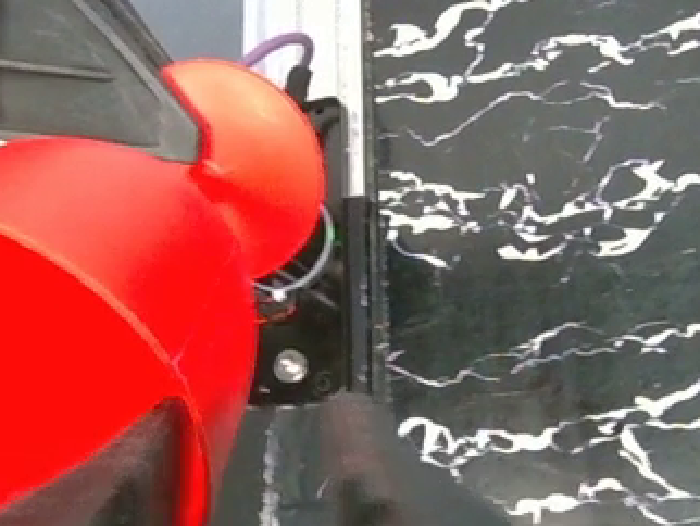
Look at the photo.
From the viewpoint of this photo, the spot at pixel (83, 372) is 0.192 m away.
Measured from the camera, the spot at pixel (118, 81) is 0.261 m away.
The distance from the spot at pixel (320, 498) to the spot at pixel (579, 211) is 0.216 m.
